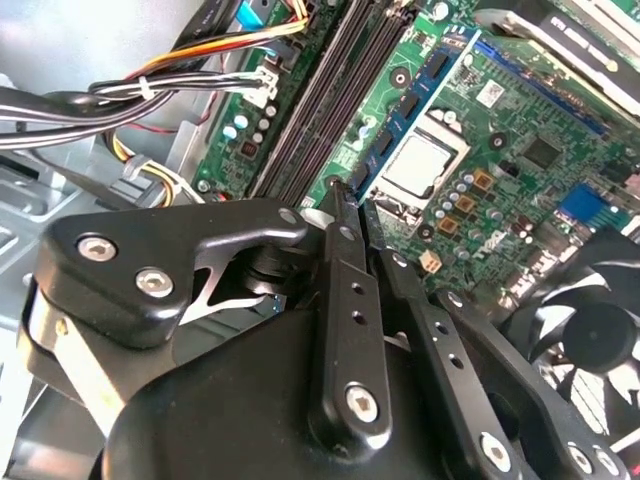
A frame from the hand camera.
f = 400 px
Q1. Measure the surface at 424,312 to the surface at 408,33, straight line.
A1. 0.177 metres

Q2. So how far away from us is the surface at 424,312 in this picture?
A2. 0.098 metres

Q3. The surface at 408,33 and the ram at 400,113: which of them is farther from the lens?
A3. the surface at 408,33

